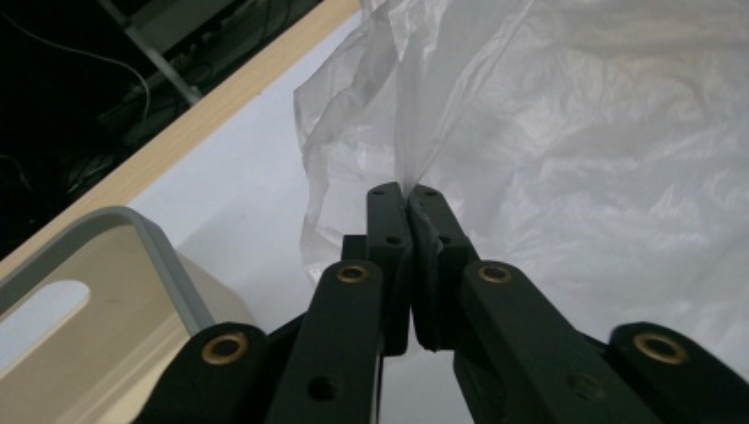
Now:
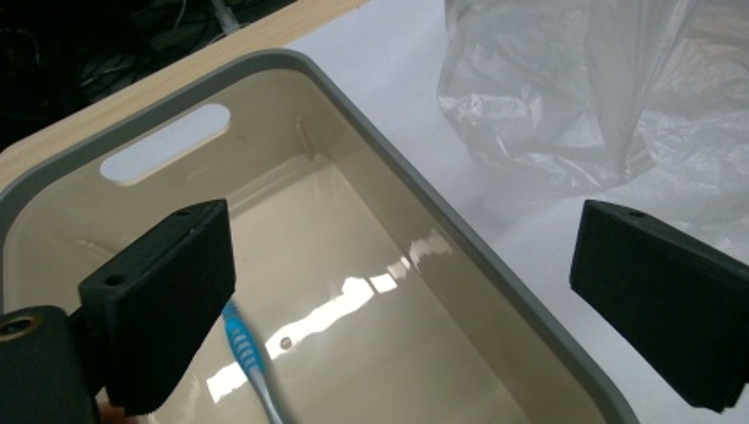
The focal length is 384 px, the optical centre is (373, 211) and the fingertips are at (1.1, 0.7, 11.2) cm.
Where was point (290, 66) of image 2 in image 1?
[129, 223]
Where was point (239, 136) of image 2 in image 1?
[109, 300]
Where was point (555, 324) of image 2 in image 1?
out of view
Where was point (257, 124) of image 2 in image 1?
[125, 283]
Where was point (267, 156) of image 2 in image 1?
[151, 312]
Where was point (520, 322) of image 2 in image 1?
out of view
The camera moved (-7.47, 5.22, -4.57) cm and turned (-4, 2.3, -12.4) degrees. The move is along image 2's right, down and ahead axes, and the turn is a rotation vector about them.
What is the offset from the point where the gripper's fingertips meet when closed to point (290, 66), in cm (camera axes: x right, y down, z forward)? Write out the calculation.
In image 1: (129, 223)
Lens distortion: small
Without the rotation = (129, 223) rotated by (4, -2.3, 12.4) degrees = (112, 140)
Shift in x = 112 − 290 = -178 px
Pixels from centre = 112 − 373 = -261 px
Depth = (focal length × move right − pixels from centre × move ahead) ÷ shift = (384 × (-7.47) − (-261) × (-4.57)) ÷ (-178) = (-2868.48 − 1192.77) ÷ (-178) = -4061.25 ÷ (-178) = 22.8 cm
Right of the camera = (x − centre x) × depth ÷ focal length = (290 − 373) × 22.8 ÷ 384 = -4.9 cm
Down from the camera = (y − centre y) × depth ÷ focal length = (66 − 211) × 22.8 ÷ 384 = -8.6 cm
Offset = (right, down, depth) − fingertips = (-4.9, -8.6, 22.8) − (1.1, 0.7, 11.2) = (-6.0, -9.3, 11.6) cm
Is that point where the fingertips would close? no
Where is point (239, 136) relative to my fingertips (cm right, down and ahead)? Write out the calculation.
In image 1: (109, 300)
Lens distortion: small
Without the rotation = (109, 300) rotated by (4, -2.3, 12.4) degrees = (78, 213)
Shift in x = 78 − 239 = -161 px
Pixels from centre = 78 − 373 = -295 px
Depth = (focal length × move right − pixels from centre × move ahead) ÷ shift = (384 × (-7.47) − (-295) × (-4.57)) ÷ (-161) = (-2868.48 − 1348.15) ÷ (-161) = -4216.63 ÷ (-161) = 26.2 cm
Right of the camera = (x − centre x) × depth ÷ focal length = (239 − 373) × 26.2 ÷ 384 = -9.1 cm
Down from the camera = (y − centre y) × depth ÷ focal length = (136 − 211) × 26.2 ÷ 384 = -5.1 cm
Offset = (right, down, depth) − fingertips = (-9.1, -5.1, 26.2) − (1.1, 0.7, 11.2) = (-10.2, -5.8, 15.0) cm
Is that point where the fingertips would close? no
